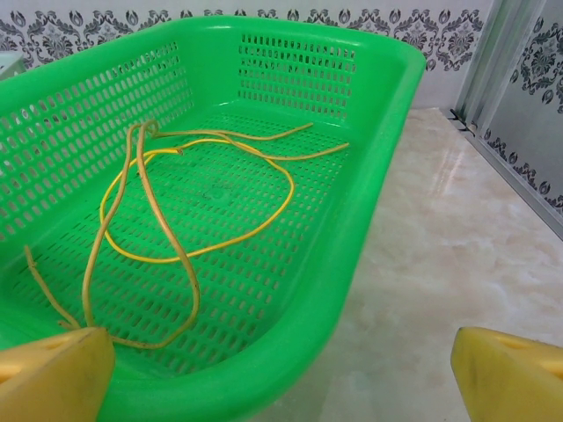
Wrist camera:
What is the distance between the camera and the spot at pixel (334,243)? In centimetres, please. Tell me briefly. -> The spot at pixel (334,243) sits about 13.7 cm away.
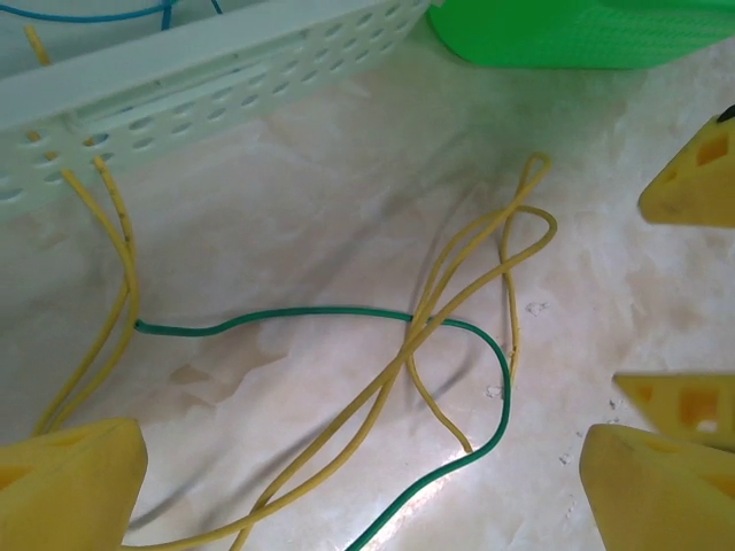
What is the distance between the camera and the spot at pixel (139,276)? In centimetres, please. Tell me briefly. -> The spot at pixel (139,276) sits about 17.4 cm away.
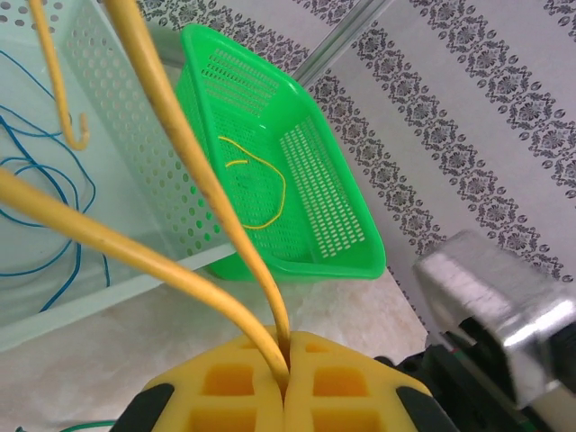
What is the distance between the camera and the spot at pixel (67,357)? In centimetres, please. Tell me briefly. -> The spot at pixel (67,357) sits about 25.5 cm away.
